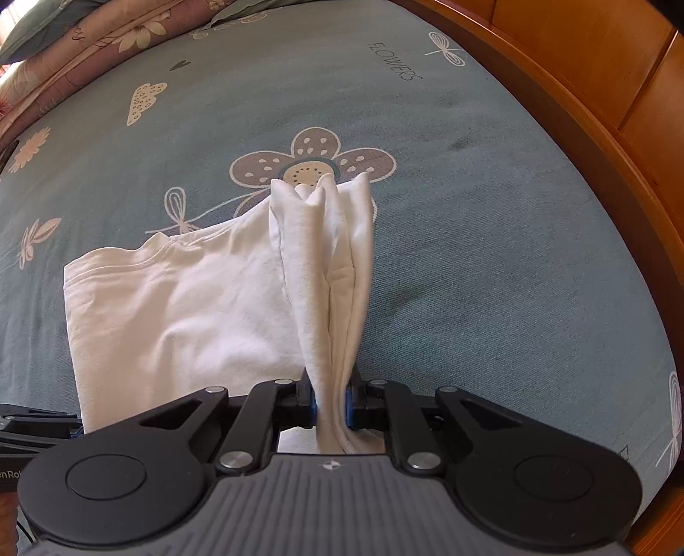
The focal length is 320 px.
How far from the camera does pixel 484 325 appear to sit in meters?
0.21

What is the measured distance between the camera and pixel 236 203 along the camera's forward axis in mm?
278

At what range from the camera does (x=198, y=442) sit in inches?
2.52

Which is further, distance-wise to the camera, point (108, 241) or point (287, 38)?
point (287, 38)

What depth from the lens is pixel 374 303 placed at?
0.23 metres

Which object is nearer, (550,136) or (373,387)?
(373,387)

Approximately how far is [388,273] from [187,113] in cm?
34.5

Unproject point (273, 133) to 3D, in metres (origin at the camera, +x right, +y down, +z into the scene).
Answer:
(-0.064, -0.174, 0.311)

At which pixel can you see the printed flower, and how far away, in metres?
[312, 163], 0.288 metres

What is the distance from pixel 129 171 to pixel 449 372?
1.332ft

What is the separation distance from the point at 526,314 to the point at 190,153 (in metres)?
0.37

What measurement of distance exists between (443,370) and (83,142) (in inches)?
23.99

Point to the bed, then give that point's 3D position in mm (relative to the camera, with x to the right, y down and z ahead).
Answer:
[492, 257], at (129, -30, 232)

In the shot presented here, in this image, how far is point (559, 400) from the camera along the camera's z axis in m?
0.18

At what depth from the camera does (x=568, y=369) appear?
0.19m

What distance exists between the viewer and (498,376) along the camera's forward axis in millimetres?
199

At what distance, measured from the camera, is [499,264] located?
0.23m

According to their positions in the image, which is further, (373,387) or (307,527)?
(373,387)

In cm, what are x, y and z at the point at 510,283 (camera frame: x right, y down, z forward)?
(14.0, -0.8, 22.3)
